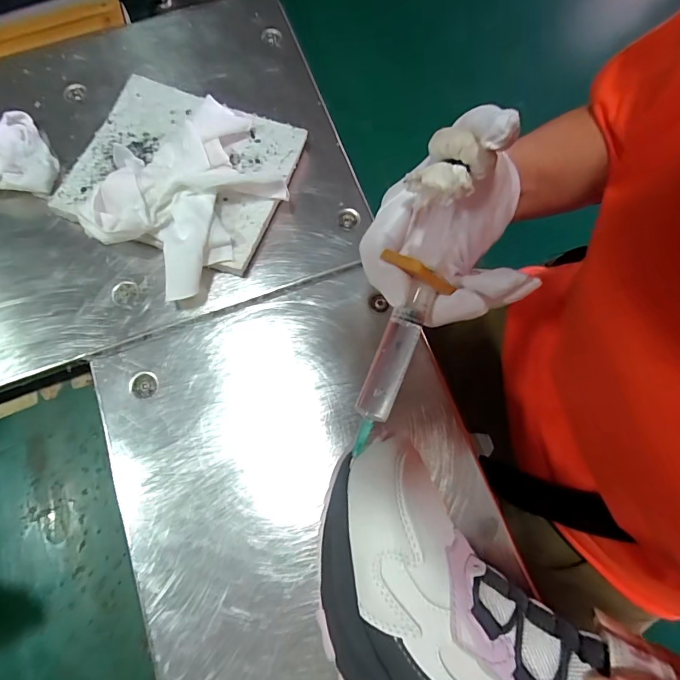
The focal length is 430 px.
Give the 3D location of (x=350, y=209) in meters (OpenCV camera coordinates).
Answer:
(0.007, -0.106, 0.337)

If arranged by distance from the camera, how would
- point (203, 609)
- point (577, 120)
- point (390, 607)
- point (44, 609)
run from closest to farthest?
point (390, 607)
point (203, 609)
point (44, 609)
point (577, 120)

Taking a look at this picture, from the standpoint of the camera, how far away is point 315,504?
0.29 metres

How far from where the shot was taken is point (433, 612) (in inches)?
7.45

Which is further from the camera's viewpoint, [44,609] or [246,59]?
[246,59]

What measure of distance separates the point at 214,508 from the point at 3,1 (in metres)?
1.59

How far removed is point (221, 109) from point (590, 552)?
0.49 metres

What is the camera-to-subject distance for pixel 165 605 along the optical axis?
0.28 m

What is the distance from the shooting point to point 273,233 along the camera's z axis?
33.0 cm

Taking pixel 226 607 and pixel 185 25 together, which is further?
pixel 185 25

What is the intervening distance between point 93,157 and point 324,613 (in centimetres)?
34.4

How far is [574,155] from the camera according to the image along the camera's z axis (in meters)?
0.32

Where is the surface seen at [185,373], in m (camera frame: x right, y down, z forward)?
(-0.111, 0.023, 0.307)

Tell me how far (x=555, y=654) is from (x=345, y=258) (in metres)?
0.25

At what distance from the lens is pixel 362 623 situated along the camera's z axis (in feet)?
0.65

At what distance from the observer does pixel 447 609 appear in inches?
7.49

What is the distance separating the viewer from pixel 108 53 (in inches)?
14.12

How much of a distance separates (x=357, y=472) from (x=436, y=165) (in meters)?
0.15

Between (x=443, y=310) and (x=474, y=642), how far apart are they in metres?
0.14

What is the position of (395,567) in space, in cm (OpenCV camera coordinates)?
(2.3, 9.6, 19.4)

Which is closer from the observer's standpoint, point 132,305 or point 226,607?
point 226,607

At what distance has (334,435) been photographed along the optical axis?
30.0cm

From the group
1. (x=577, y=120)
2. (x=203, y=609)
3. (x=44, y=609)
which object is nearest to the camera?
(x=203, y=609)
